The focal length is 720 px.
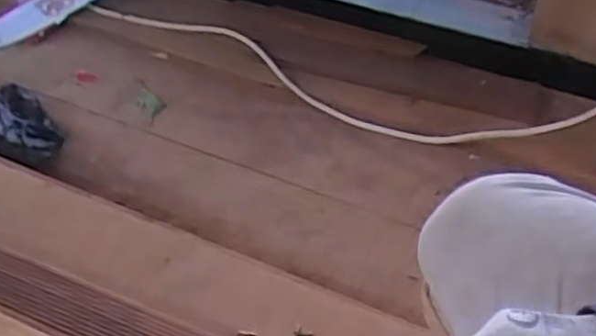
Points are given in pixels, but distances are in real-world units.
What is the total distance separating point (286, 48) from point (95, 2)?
40.0 cm

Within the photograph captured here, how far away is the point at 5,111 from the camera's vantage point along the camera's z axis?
112.6 centimetres

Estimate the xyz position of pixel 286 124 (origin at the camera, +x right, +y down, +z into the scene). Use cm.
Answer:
(-1.7, -7.0, 116.5)

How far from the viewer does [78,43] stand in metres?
1.36

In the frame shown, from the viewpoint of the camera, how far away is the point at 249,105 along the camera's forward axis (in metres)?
1.21

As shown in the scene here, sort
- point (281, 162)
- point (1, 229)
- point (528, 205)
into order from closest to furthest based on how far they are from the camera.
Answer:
point (528, 205), point (1, 229), point (281, 162)

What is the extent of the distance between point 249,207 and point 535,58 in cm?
51.9

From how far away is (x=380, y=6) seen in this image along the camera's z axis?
1.23 meters

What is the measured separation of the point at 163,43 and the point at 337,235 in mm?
544

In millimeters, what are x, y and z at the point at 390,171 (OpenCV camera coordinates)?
(139, 5, 1082)

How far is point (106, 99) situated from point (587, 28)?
31.04 inches

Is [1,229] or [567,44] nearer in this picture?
[1,229]

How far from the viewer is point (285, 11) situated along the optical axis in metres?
1.35

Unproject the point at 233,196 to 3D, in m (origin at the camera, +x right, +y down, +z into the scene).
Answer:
(-0.092, 0.041, 1.076)

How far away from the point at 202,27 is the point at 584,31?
67.5 cm

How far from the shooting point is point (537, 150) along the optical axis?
1050mm

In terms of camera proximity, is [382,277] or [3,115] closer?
[382,277]

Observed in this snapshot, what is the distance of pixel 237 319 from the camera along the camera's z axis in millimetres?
798

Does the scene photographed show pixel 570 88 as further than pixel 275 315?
Yes

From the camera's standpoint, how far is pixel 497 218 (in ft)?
1.72

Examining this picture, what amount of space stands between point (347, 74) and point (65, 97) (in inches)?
18.13

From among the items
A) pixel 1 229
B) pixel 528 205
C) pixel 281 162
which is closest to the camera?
pixel 528 205

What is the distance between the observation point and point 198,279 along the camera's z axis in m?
0.84
